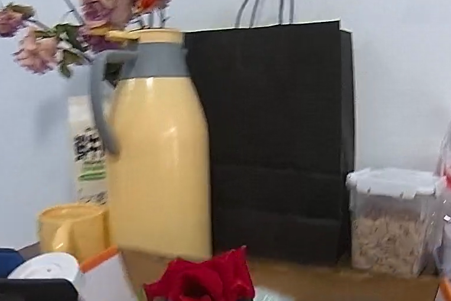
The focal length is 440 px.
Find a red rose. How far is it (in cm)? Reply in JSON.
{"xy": [204, 291], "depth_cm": 14.5}
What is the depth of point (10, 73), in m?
0.97
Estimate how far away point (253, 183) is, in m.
0.62
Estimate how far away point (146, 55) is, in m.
0.52
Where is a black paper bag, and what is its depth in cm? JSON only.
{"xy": [276, 88], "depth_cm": 57.6}
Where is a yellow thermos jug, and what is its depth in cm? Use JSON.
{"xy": [155, 133], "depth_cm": 51.9}
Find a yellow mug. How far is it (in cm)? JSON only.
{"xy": [76, 230], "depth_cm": 54.1}
